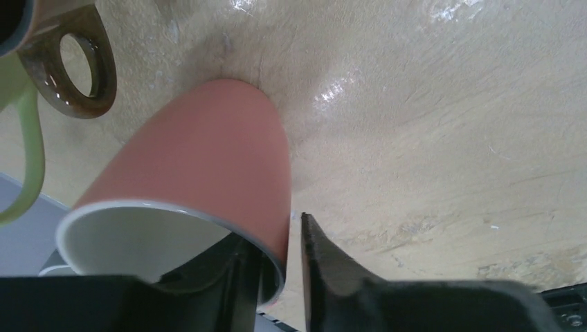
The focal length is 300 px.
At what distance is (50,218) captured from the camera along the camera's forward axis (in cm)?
27.2

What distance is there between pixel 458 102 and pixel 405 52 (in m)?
0.046

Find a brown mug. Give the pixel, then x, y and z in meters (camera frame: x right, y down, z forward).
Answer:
(51, 75), at (-0.076, -0.029, 0.090)

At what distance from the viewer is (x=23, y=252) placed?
0.870ft

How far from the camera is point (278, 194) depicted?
117 millimetres

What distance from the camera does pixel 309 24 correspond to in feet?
0.480

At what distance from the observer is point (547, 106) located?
0.553ft

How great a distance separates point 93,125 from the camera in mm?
196

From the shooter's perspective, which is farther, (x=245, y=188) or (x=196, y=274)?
(x=245, y=188)

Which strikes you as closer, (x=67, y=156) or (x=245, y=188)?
(x=245, y=188)

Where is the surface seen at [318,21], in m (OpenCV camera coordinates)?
(0.010, -0.072, 0.145)

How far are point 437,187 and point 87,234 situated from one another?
8.25 inches

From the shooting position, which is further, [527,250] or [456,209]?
[527,250]

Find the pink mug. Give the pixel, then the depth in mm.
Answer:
(208, 160), 102 mm

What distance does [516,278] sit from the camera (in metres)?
0.297

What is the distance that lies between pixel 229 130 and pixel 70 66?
4.79 inches

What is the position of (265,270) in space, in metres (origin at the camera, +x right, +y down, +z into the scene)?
(-0.013, 0.041, 0.119)

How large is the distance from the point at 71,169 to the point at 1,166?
55 millimetres

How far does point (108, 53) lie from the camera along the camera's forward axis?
109 millimetres

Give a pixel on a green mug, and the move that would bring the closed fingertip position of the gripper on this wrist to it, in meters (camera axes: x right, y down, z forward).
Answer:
(28, 145), offset (-0.135, -0.036, 0.008)
